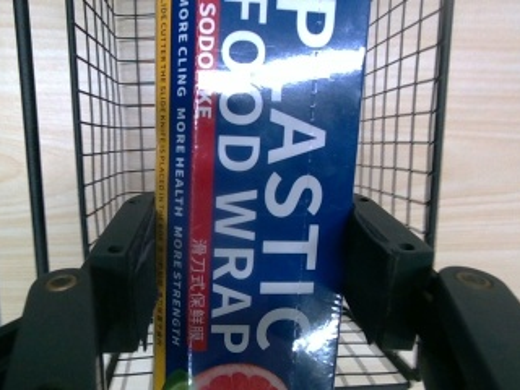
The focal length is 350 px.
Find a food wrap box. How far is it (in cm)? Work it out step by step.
Location: (260, 59)
Opposite edges: (157, 194), (352, 195)
Apparent size = sqrt((352 - 157)^2 + (195 - 194)^2) = 195 px
Physical size: about 4.7 cm
Depth = focal length * physical size / apparent size = 350 * 4.7 / 195 = 8.4 cm
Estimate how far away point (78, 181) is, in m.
0.15
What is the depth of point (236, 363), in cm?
8.7
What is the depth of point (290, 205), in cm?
8.4
